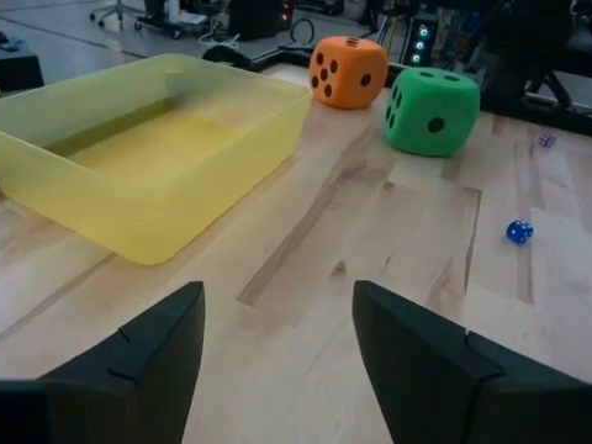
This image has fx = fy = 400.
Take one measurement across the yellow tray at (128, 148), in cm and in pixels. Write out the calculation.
True size: about 26.1 cm
Edges: (13, 199), (301, 120)
Size in pixels = sqrt((301 - 13)^2 + (199 - 120)^2) = 299 px
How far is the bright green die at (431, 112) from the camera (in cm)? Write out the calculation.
True size: about 9.2 cm
Edges: (389, 102), (474, 123)
Size in pixels = sqrt((474 - 389)^2 + (123 - 102)^2) = 88 px
Distance = focal length * true size / size in pixels = 400 * 9.2 / 88 = 41.8 cm
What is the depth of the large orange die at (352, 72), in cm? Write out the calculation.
True size: about 10.4 cm
Edges: (310, 72), (386, 72)
Size in pixels = 386 - 310 = 76 px
Distance = focal length * true size / size in pixels = 400 * 10.4 / 76 = 54.7 cm
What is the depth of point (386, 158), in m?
0.440
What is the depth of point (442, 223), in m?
0.346
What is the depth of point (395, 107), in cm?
45.1
